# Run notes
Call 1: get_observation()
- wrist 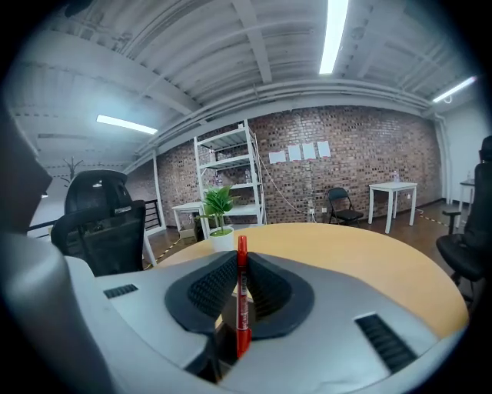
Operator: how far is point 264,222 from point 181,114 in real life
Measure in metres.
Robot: 3.06 m
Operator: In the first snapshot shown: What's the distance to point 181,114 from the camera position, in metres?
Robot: 2.21 m
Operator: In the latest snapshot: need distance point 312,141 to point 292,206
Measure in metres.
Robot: 1.25 m
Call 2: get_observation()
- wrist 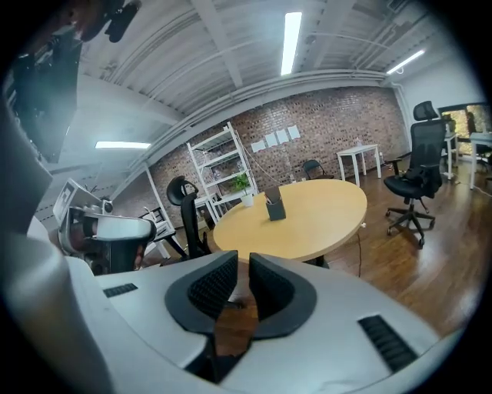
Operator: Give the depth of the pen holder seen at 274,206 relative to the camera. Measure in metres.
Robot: 0.56 m
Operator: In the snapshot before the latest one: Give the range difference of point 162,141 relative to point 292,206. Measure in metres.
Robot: 0.71 m
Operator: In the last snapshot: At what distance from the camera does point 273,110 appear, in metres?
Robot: 2.25 m
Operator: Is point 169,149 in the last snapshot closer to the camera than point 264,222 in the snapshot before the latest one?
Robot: No
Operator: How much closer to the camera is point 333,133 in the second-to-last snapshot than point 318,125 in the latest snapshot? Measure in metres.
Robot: 0.49 m
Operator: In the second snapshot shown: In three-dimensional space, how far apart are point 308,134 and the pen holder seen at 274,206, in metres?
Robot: 2.60 m
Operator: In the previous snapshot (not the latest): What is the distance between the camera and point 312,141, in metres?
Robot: 1.81 m
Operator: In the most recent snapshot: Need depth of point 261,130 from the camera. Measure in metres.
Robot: 2.41 m
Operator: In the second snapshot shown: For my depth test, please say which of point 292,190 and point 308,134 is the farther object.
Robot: Point 308,134
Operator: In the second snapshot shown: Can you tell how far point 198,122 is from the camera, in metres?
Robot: 2.53 m
